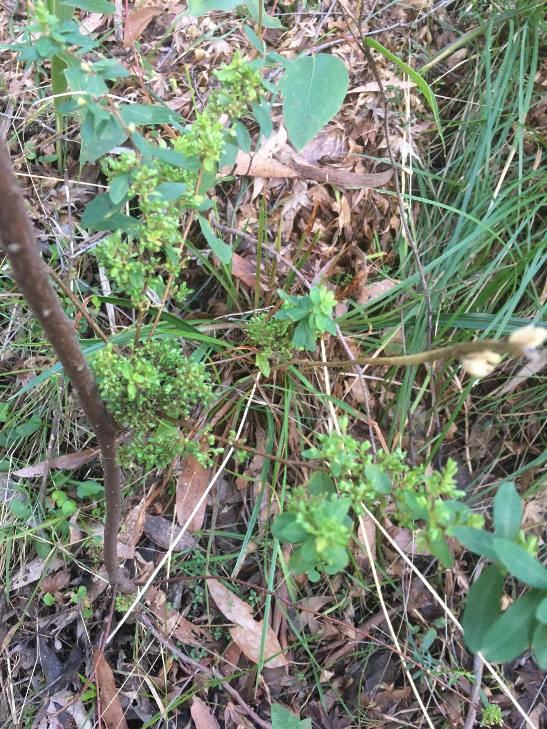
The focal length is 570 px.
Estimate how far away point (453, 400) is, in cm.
60.2
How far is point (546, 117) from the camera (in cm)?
62.6
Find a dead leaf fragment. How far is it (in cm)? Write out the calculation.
Pixel: (246, 626)
Edges: (208, 580), (279, 667)
Size in the image = √((279 − 208)² + (667 − 580)²) = 112 px
Real size ≈ 10.9 cm
Depth = focal length × real size / size in the image = 570 × 10.9 / 112 = 55.5 cm
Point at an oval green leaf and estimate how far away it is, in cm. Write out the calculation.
Pixel: (312, 95)
Edges: (293, 143), (327, 54)
Size in the image = √((327 − 293)² + (143 − 54)²) = 95 px
Real size ≈ 7.4 cm
Depth = focal length × real size / size in the image = 570 × 7.4 / 95 = 44.4 cm
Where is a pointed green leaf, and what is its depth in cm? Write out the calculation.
Pixel: (415, 79)
Edges: (371, 38), (446, 150)
Size in the image = √((446 − 371)² + (150 − 38)²) = 135 px
Real size ≈ 11.1 cm
Depth = focal length × real size / size in the image = 570 × 11.1 / 135 = 46.9 cm
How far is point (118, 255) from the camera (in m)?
0.316
